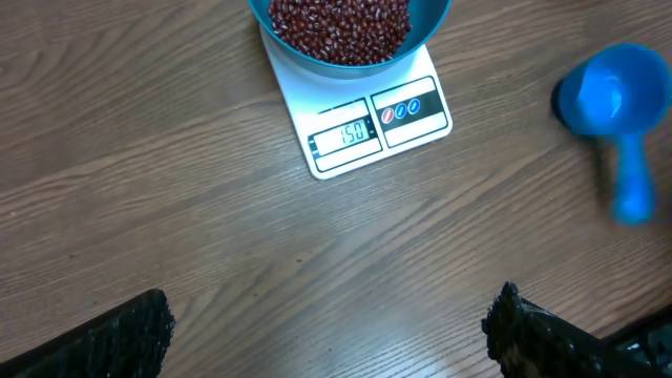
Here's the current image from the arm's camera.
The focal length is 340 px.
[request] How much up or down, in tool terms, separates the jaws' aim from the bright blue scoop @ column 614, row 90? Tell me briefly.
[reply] 0.4 inches up.
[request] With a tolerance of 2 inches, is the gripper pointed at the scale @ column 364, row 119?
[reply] Yes.
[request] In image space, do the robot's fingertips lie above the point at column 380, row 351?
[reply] Yes.
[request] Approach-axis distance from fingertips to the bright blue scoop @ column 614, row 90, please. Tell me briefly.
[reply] 11.7 inches in the pointing direction.
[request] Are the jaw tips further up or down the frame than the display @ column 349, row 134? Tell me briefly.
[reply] The jaw tips are further down in the frame.
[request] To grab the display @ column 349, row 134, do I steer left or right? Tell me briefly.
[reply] Right, I think.
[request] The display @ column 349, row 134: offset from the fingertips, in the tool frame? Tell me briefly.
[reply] Shift 0.5 inches right, 1.1 inches down and 10.0 inches forward.
